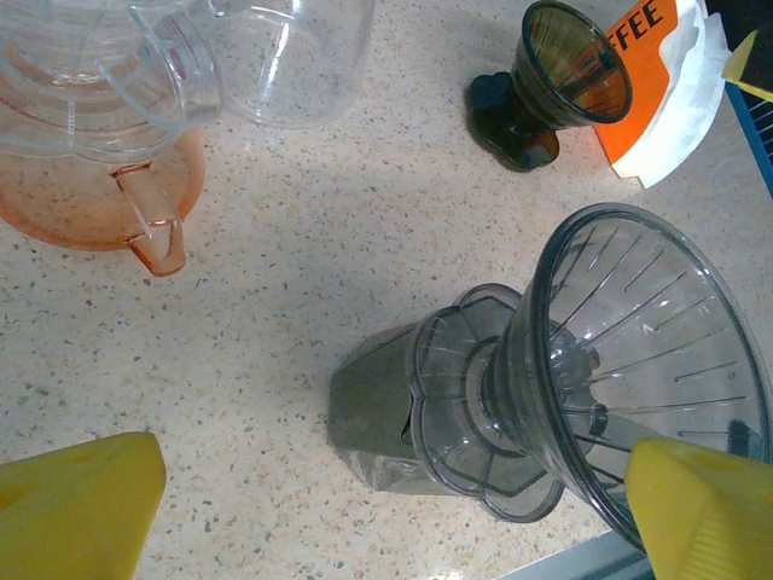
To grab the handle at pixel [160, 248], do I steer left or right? left
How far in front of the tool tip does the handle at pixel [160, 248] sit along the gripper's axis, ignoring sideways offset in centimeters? 10.9
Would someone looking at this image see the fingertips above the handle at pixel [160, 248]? no
